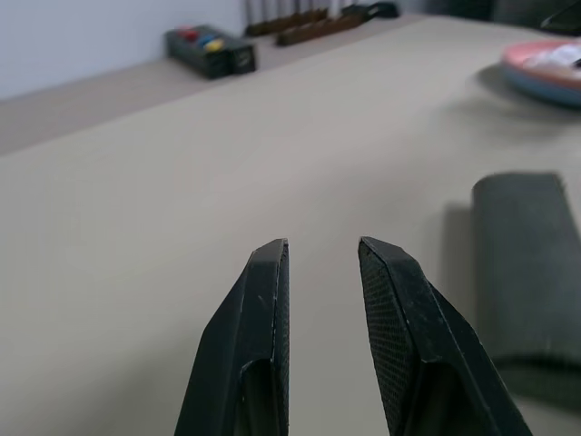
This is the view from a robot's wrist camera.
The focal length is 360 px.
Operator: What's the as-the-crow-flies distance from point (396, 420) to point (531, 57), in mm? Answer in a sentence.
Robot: distance from point (396, 420) to point (531, 57) is roughly 609 mm
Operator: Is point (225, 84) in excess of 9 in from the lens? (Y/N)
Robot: Y
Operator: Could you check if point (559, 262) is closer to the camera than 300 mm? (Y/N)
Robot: Y
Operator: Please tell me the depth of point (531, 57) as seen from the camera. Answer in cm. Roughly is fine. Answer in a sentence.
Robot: The range from the camera to point (531, 57) is 50 cm.
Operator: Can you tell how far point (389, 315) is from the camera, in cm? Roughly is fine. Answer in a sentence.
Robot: In camera coordinates, point (389, 315) has a depth of 7 cm.
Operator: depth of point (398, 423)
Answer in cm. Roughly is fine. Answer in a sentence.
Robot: Relative to the camera, point (398, 423) sits at a depth of 7 cm.
